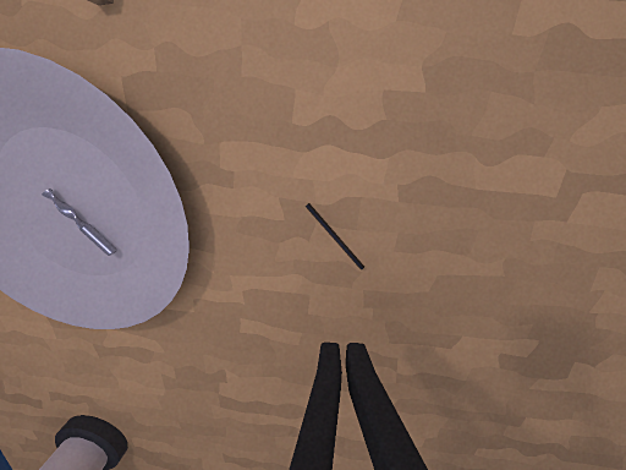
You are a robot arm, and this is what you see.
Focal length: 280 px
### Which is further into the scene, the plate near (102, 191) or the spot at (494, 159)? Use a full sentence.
Seen from the camera, of the plate near (102, 191) and the spot at (494, 159) the further one is the plate near (102, 191).

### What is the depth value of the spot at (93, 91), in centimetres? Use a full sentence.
In this image, the depth of the spot at (93, 91) is roughly 18.8 centimeters.

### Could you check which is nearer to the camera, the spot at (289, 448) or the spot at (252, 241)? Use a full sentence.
Of the spot at (289, 448) and the spot at (252, 241), the camera is closer to the spot at (252, 241).

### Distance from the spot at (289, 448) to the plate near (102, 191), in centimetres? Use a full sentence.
The plate near (102, 191) and the spot at (289, 448) sit about 36.2 centimeters from each other.

